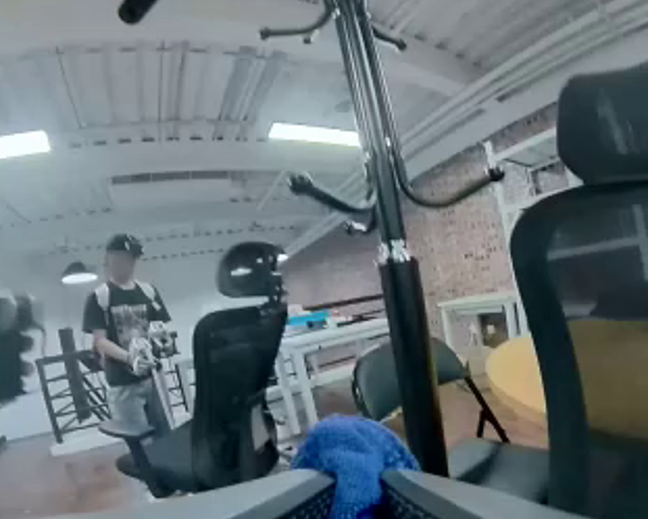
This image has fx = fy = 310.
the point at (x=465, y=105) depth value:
233.5 centimeters.
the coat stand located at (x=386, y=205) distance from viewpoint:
37.0 centimeters.
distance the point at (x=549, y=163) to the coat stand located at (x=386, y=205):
231.6 centimeters.
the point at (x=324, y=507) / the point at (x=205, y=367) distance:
85.0 centimeters.
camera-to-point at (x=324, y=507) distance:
7.7 centimeters.
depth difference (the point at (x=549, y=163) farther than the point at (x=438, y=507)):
189.9 centimeters.
